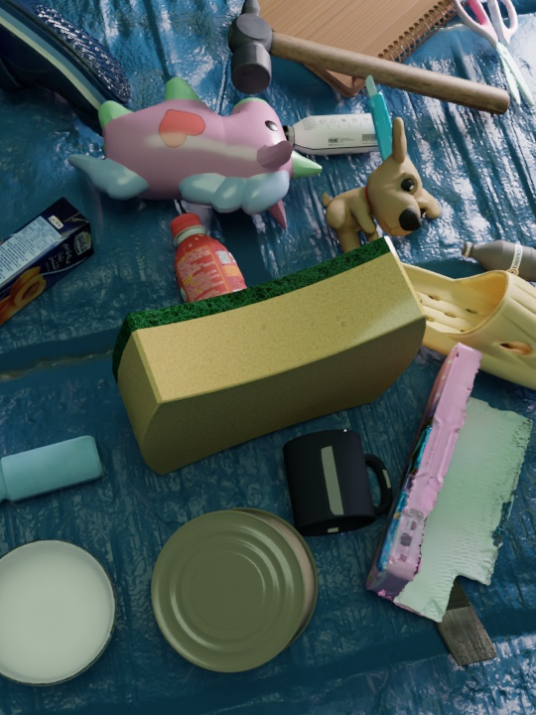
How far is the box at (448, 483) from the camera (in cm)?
80.0
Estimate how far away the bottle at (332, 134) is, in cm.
96.7
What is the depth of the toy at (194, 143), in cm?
90.3
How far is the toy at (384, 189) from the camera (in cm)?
91.6
